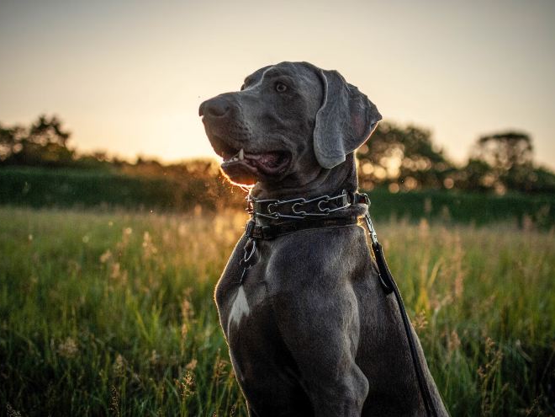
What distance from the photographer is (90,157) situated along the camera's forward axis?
1169 inches

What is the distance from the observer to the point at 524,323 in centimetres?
368

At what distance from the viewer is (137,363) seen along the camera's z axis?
10.1 feet

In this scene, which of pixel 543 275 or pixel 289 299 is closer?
pixel 289 299

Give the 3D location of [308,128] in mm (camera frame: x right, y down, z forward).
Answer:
(127, -329, 1846)

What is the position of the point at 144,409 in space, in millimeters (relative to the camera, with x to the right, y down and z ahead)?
(-766, 1155, 2590)

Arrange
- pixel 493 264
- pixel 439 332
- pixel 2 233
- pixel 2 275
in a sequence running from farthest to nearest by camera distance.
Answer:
pixel 2 233
pixel 493 264
pixel 2 275
pixel 439 332

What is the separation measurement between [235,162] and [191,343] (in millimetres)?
1956

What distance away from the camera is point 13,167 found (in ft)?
96.3

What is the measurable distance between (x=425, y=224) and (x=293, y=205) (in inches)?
155

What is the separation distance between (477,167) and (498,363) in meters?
46.3

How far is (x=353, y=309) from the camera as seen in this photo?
1.68 metres

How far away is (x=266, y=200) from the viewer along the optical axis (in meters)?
1.88

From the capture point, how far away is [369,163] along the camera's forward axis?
42980 millimetres

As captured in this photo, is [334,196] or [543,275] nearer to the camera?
[334,196]

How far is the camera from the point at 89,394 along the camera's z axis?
266 cm

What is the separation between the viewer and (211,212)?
24.7ft

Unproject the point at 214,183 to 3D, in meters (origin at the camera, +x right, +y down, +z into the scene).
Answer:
(-0.35, -0.14, 2.48)

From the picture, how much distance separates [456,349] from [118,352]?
2.28 m

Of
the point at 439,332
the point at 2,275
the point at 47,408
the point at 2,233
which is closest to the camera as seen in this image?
the point at 47,408

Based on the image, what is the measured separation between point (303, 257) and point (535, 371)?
2.66 metres

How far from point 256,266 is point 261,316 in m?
0.20

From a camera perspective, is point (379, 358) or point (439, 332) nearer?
point (379, 358)
